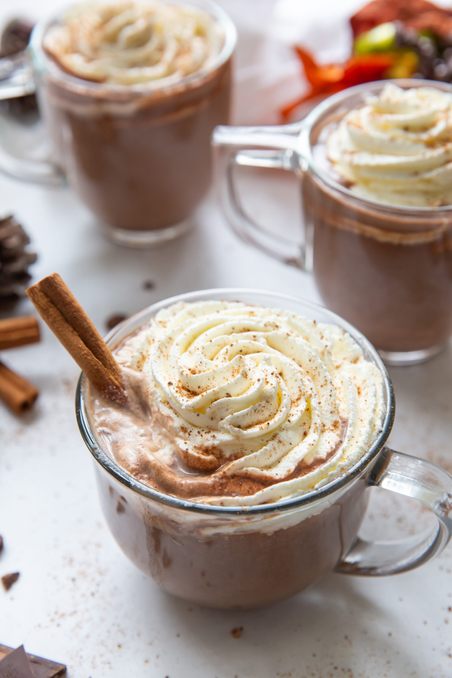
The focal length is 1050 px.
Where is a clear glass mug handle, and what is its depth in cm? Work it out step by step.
Pixel: (258, 156)
Edge pixels: (246, 127), (274, 258)
Span in the image = sqrt((274 - 246)**2 + (258 - 127)**2) = 134 px
Real span ~ 5.9 cm
Depth = focal length * real span / span in the image = 1050 * 5.9 / 134 = 46.2 cm
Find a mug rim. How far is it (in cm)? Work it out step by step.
Pixel: (235, 510)
Edge pixels: (78, 420), (392, 415)
Span in the image = sqrt((392 - 78)**2 + (420 - 415)**2) = 314 px
Real span ~ 9.4 cm
Depth = focal length * real span / span in the image = 1050 * 9.4 / 314 = 31.4 cm
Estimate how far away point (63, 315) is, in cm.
36.0
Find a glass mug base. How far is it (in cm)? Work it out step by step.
Pixel: (147, 234)
Edge pixels: (108, 239), (190, 228)
Span in the image = sqrt((190 - 108)**2 + (239 - 228)**2) = 83 px
Real span ~ 4.1 cm
Depth = focal length * real span / span in the image = 1050 * 4.1 / 83 = 51.9 cm
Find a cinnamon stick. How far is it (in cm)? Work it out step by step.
Pixel: (78, 336)
Edge pixels: (40, 281), (124, 402)
Span in the image = sqrt((124 - 40)**2 + (402 - 281)**2) = 147 px
Real span ~ 5.0 cm
Depth = focal length * real span / span in the image = 1050 * 5.0 / 147 = 35.7 cm
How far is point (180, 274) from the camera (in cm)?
50.2
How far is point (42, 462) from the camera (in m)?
0.414
